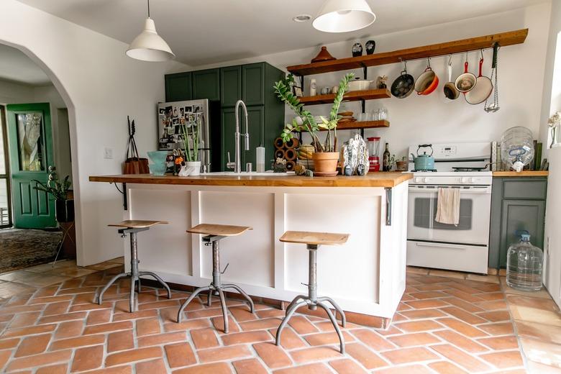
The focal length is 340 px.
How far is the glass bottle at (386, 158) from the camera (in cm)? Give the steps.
Endpoints: (387, 142), (387, 171)
Real span ≈ 34.4 cm
Span in pixels = 171 - 142 = 29 px
Depth = focal length × real span / span in pixels = 340 × 34.4 / 29 = 403.3 cm
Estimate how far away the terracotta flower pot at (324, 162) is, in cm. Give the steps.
Endpoints: (312, 158), (339, 158)
Real span ≈ 17.7 cm
Span in pixels = 339 - 312 = 27 px
Depth = focal length × real span / span in pixels = 340 × 17.7 / 27 = 222.9 cm
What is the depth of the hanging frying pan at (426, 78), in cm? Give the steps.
Endpoints: (430, 61), (414, 90)
Real span ≈ 36.7 cm
Span in pixels = √((430 - 414)² + (90 - 61)²) = 33 px
Depth = focal length × real span / span in pixels = 340 × 36.7 / 33 = 378.1 cm
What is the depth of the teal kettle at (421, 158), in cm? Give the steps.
Endpoints: (423, 144), (423, 171)
Real span ≈ 29.1 cm
Span in pixels = 171 - 144 = 27 px
Depth = focal length × real span / span in pixels = 340 × 29.1 / 27 = 366.4 cm
